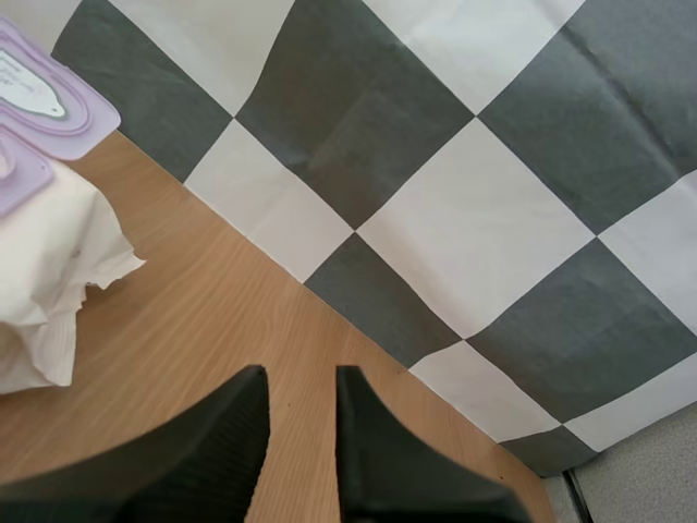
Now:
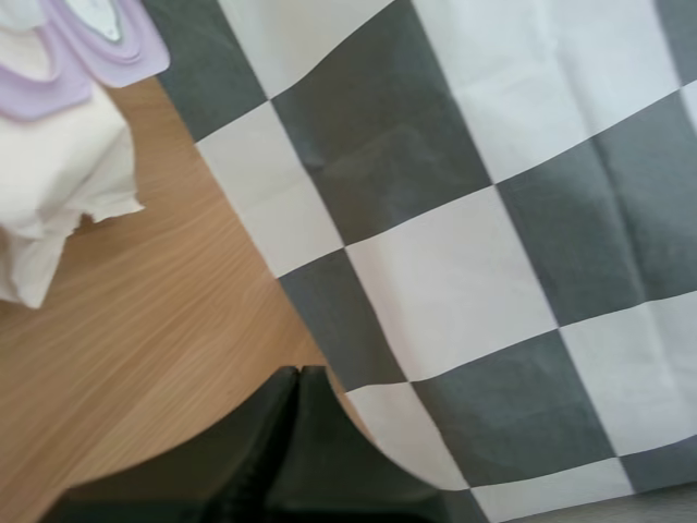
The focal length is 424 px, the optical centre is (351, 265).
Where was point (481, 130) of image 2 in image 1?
[443, 66]
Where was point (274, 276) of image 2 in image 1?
[300, 281]
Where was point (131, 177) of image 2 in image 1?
[122, 236]
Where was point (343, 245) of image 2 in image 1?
[353, 230]
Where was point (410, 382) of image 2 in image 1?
[465, 340]
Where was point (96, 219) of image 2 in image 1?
[102, 287]
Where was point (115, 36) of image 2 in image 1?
[61, 112]
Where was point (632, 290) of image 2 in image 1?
[661, 170]
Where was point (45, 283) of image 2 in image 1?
[69, 360]
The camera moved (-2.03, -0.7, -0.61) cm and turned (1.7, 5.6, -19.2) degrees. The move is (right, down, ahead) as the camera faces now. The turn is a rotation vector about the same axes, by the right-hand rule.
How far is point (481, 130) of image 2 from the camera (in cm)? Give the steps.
Same point in image 1: (443, 66)
Lens distortion: small
With the camera's turn undone = (443, 66) rotated by (-1.7, -5.6, 19.2) degrees = (456, 118)
Parallax in x = 456 − 481 = -25 px
Pixels from centre = 456 − 351 = 105 px
Depth = (focal length × move right − pixels from centre × move ahead) / parallax = (424 × (-2.03) − 105 × (-0.61)) / (-25) = (-860.72 − (-64.05)) / (-25) = -796.67 / (-25) = 31.9 cm
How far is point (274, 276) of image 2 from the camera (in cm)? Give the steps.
Same point in image 1: (300, 281)
Lens distortion: small
With the camera's turn undone = (300, 281) rotated by (-1.7, -5.6, 19.2) degrees = (253, 269)
Parallax in x = 253 − 274 = -21 px
Pixels from centre = 253 − 351 = -98 px
Depth = (focal length × move right − pixels from centre × move ahead) / parallax = (424 × (-2.03) − (-98) × (-0.61)) / (-21) = (-860.72 − 59.78) / (-21) = -920.5 / (-21) = 43.8 cm
